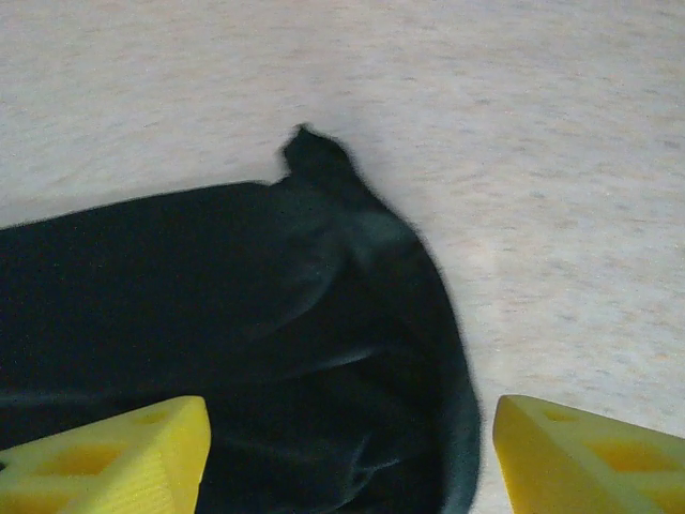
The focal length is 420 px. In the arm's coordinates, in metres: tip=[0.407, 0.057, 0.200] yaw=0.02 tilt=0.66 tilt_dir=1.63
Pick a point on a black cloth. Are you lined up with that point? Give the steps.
Black cloth: at (286, 302)
Where the gripper would land if lowered straight down: (358, 373)
Error right in the image ≈ -0.046 m
Error up in the image ≈ 0.045 m
Image right, in the arm's axes = (cos(yaw), sin(yaw)) = (cos(0.02), sin(0.02)) = (1.000, 0.020)
Image up, in the arm's axes = (-sin(yaw), cos(yaw)) = (-0.020, 1.000)
Move = error right × image right + error up × image up = -0.046 × (1.000, 0.020) + 0.045 × (-0.020, 1.000) = (-0.047, 0.044) m
Goal = tip + move = (0.407, 0.057) + (-0.047, 0.044) = (0.360, 0.101) m
Distance to move = √((-0.047)² + 0.044²) = 0.064 m
Lined up (within 0.02 m)? 0.064 ≥ 0.02, so no
